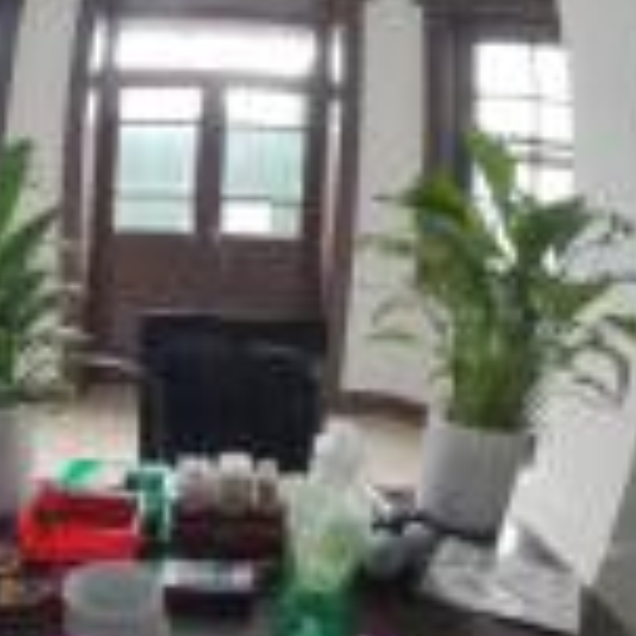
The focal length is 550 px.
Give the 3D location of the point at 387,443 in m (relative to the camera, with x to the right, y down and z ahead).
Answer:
(0.429, 0.738, 3.240)

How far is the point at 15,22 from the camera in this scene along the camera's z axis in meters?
2.928

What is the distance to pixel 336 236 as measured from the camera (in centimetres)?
354.2

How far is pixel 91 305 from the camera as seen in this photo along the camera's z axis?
144.93 inches

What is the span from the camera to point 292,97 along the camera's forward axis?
12.189 feet

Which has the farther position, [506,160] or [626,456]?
[626,456]

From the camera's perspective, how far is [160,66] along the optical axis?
352.5 centimetres

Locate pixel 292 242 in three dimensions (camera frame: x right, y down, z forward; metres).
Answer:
(-0.164, -0.538, 3.869)

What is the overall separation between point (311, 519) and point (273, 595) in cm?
20.6

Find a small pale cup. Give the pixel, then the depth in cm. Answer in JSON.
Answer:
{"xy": [122, 632], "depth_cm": 35.4}

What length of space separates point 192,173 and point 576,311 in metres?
3.379

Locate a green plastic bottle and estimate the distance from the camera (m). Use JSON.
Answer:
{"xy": [318, 576], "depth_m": 0.407}

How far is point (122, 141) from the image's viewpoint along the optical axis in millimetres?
3594

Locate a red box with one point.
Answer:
[91,519]

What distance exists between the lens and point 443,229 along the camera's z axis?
27.48 inches

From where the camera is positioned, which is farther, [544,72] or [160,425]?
[544,72]

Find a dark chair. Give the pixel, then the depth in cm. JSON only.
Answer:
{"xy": [229, 387], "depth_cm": 114.1}

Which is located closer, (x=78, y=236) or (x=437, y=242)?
(x=437, y=242)

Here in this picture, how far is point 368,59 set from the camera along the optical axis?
3412mm

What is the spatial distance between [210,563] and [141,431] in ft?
2.344

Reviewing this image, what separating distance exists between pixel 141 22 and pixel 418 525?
3.970 m
